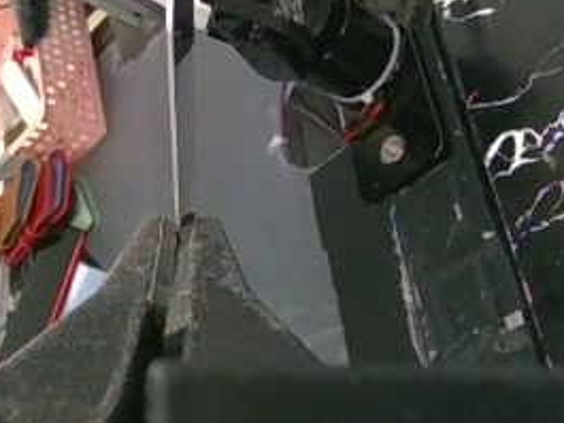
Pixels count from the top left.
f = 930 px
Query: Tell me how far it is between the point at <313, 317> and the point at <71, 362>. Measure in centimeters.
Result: about 52.8 cm
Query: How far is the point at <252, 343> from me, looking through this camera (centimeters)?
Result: about 9.0 cm
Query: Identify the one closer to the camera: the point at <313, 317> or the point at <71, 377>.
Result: the point at <71, 377>
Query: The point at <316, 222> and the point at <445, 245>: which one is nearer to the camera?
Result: the point at <445, 245>
